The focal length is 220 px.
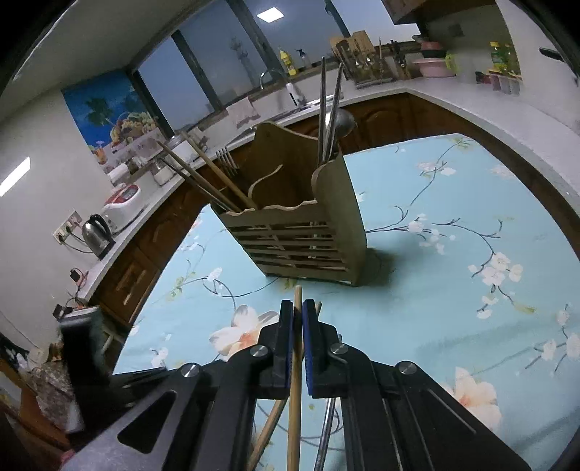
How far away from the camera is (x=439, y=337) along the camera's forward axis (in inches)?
6.27

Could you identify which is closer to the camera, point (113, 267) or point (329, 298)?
point (329, 298)

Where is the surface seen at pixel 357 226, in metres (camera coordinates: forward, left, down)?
(0.240, -0.070, -0.024)

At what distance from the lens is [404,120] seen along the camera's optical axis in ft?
3.09

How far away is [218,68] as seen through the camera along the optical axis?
1413 mm

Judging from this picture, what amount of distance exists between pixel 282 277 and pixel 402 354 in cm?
18.8

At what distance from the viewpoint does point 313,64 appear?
125.8 centimetres

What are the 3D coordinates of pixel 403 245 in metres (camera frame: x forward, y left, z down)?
(0.252, -0.133, -0.004)

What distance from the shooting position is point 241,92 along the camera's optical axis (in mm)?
1566

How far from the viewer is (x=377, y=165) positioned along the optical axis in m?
0.41

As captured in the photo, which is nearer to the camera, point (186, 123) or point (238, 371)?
point (238, 371)

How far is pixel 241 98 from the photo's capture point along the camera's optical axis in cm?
158.0

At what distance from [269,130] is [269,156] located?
0.106 ft

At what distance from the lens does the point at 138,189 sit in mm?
1075

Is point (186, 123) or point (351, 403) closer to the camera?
point (351, 403)

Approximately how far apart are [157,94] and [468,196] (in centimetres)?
264.6

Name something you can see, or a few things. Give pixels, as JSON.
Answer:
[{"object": "kitchen counter", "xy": [471, 97]}, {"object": "kettle", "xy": [96, 232]}]

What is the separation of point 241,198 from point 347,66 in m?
1.40
